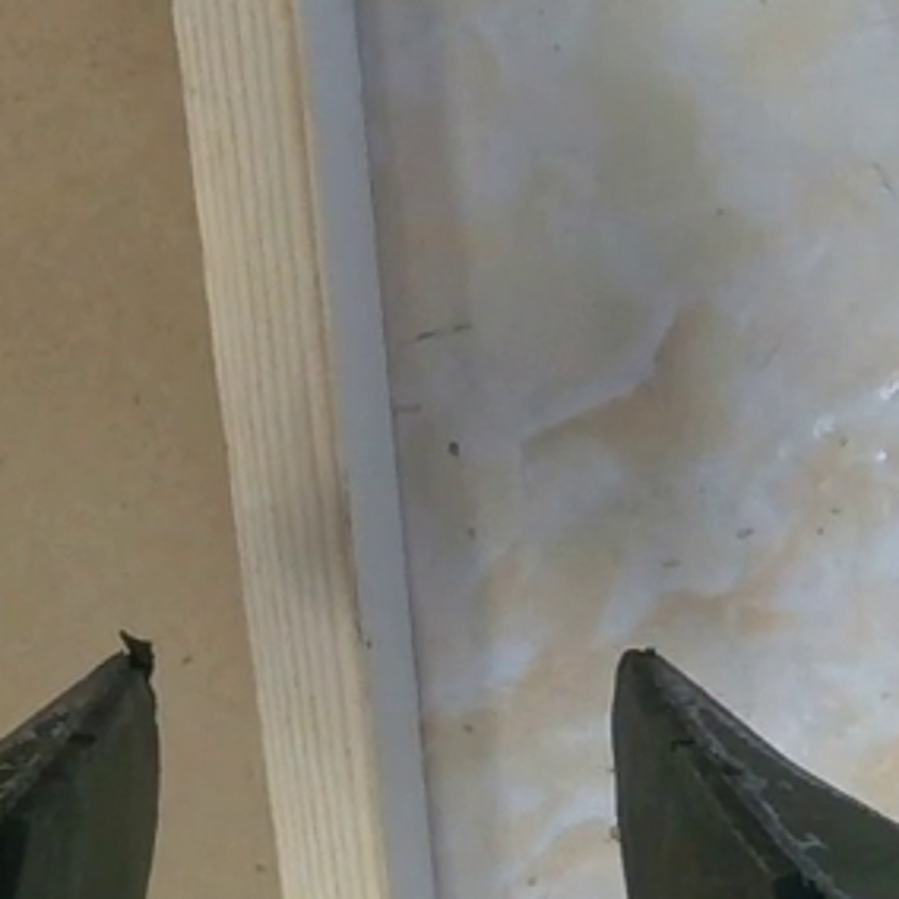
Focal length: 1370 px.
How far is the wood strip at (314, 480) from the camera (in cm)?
17.4
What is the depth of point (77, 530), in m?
0.195
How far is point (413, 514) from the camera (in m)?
0.183
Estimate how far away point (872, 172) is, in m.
0.158
